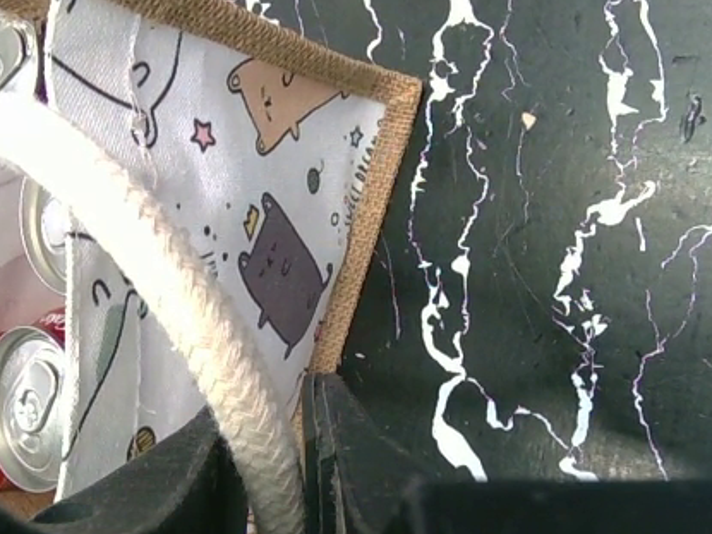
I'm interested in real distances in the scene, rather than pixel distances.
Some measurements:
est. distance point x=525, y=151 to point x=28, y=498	23 centimetres
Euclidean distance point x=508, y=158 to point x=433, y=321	7 centimetres
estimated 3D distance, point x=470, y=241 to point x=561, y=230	3 centimetres
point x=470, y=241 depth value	26 centimetres
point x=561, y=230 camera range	24 centimetres
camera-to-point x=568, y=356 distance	24 centimetres
